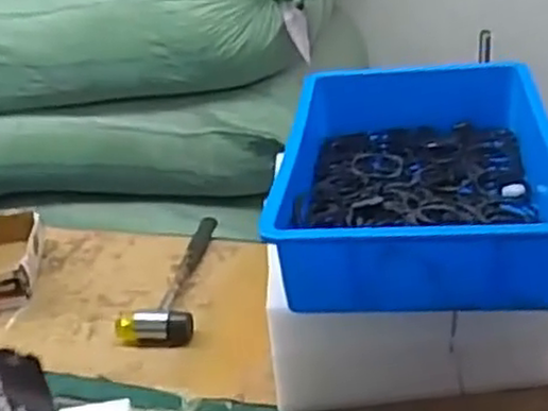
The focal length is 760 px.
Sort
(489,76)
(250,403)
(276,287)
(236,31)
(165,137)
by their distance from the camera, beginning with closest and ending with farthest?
(276,287) < (250,403) < (489,76) < (236,31) < (165,137)

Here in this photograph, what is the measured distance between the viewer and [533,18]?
225.1 cm

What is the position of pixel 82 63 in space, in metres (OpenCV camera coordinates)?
(-0.438, -0.326, 1.758)

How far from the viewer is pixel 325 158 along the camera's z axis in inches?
36.77

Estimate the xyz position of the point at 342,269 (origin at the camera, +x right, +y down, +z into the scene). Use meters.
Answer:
(0.058, 0.054, 0.640)

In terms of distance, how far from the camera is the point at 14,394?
1.219 ft

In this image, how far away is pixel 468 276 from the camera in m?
0.636

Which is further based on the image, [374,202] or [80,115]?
[80,115]

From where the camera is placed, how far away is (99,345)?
0.888 meters

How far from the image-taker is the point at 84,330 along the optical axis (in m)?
0.923

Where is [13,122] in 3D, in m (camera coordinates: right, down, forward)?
(-0.657, -0.209, 1.946)

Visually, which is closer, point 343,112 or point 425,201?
point 425,201

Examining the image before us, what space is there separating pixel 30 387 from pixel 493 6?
2.273 metres

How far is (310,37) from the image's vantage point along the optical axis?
5.700 ft

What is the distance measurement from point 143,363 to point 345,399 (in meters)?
0.246

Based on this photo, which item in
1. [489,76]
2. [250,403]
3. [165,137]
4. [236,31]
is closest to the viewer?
[250,403]

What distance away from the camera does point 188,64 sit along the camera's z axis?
170.4 cm

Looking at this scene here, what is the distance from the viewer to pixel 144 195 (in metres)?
1.943

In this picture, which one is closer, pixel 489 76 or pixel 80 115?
pixel 489 76

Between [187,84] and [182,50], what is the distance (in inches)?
3.52

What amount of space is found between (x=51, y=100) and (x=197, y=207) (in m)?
0.434

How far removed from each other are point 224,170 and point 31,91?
0.487 metres

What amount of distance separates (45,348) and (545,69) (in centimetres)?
183.4
